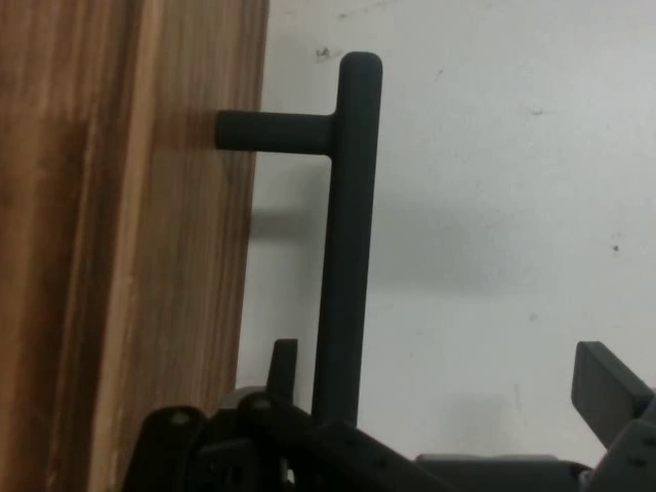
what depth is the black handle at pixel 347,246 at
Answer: Roughly 218 mm.
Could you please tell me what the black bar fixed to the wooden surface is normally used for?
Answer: Pulling something open or closed
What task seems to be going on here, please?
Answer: The gripper seems to be reaching for a handle, perhaps to open or close a drawer or door.
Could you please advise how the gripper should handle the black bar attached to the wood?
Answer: Please close the fingers firmly around the long bar, and pull smoothly without twisting it.
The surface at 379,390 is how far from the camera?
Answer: Roughly 274 mm.
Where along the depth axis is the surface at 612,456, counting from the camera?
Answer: Roughly 105 mm.
